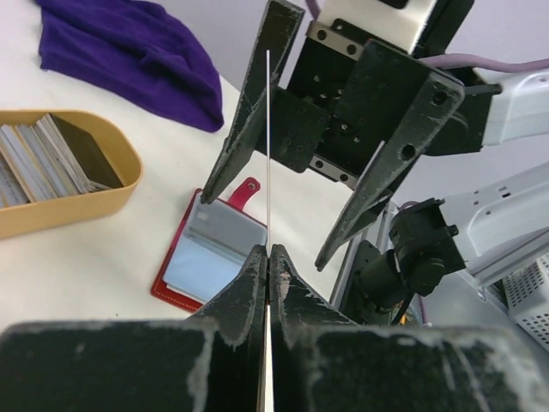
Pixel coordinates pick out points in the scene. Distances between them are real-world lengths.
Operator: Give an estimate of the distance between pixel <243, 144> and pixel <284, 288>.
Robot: 13.9 centimeters.
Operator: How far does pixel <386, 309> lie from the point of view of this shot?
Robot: 47.8 centimeters.
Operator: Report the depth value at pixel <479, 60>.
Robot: 31.9 centimeters.
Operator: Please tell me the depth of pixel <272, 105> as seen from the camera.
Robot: 24.6 centimeters.
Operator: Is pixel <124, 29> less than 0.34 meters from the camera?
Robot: No.
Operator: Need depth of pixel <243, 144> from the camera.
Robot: 22.0 centimeters.
